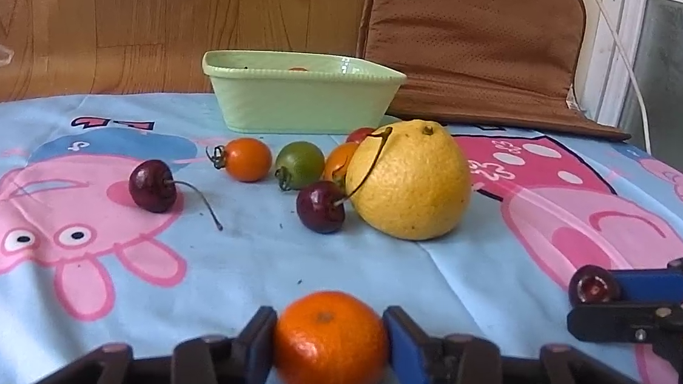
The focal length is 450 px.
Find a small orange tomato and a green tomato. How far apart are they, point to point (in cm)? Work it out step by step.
Small orange tomato: at (245, 158), depth ≈ 27.0 cm
Green tomato: at (299, 164), depth ≈ 26.6 cm
Difference across the image ≈ 3.4 cm
Depth difference = 27.0 - 26.6 = 0.4 cm
Straight-line distance = √(difference across the image² + depth difference²) = √(3.4² + 0.4²) = 3.4 cm
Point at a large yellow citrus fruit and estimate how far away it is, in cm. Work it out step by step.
Location: (414, 193)
Edges: (356, 211), (463, 155)
Apparent size = √((463 - 356)² + (211 - 155)²) = 121 px
Physical size ≈ 6.2 cm
Distance = focal length × physical size / apparent size = 450 × 6.2 / 121 = 23.1 cm
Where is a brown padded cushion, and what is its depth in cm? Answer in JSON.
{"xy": [484, 34], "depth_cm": 58.3}
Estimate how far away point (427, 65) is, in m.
0.586
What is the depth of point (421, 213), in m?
0.220
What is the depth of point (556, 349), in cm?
9.5
